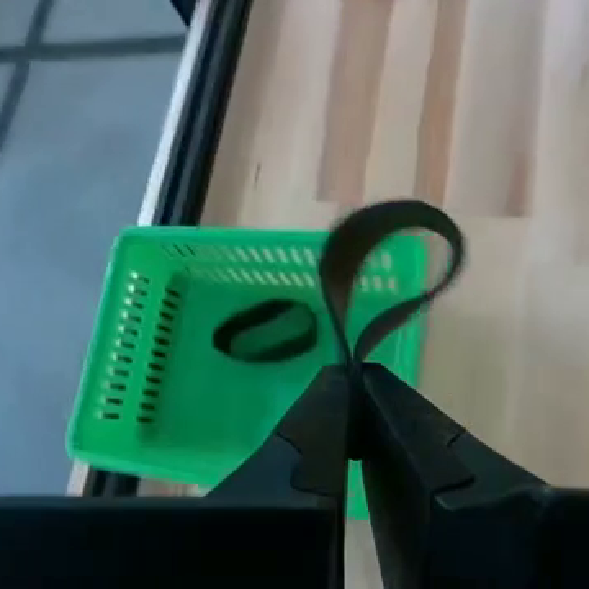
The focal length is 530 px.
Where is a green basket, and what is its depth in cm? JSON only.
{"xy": [180, 408], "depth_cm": 28.1}
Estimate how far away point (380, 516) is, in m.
0.082
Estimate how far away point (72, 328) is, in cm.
139.8
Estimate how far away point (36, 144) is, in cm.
162.2
